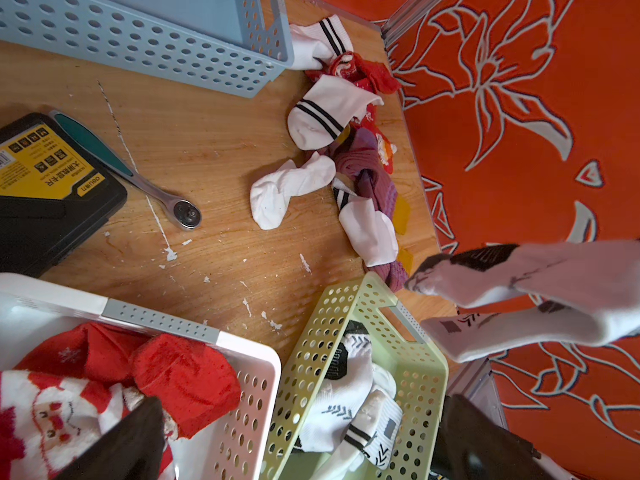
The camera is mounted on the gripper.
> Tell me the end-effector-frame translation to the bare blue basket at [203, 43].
9.7 centimeters left; 12.8 centimeters up; 26.9 centimeters forward
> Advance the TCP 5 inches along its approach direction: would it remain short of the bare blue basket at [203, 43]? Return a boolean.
True
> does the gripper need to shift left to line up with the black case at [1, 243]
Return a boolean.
True
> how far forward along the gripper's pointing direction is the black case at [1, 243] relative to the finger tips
12.0 centimeters
